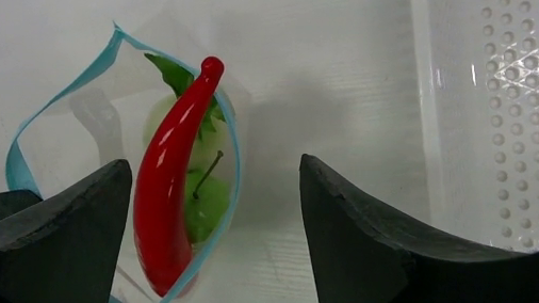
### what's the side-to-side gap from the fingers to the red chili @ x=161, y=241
Left 2.8 centimeters.

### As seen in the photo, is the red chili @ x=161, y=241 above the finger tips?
No.

